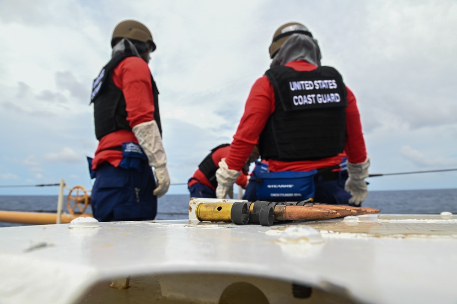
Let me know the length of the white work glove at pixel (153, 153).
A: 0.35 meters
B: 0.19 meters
A: 0.35 meters
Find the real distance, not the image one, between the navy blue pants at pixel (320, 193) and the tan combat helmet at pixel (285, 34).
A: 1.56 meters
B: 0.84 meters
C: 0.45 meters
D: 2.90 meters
B: 0.84 meters
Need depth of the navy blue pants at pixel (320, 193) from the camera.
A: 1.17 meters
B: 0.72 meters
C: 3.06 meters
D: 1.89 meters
D: 1.89 meters
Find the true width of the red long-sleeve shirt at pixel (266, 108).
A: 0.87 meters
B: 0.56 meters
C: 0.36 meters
B: 0.56 meters
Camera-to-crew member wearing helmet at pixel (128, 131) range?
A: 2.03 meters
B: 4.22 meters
A: 2.03 meters
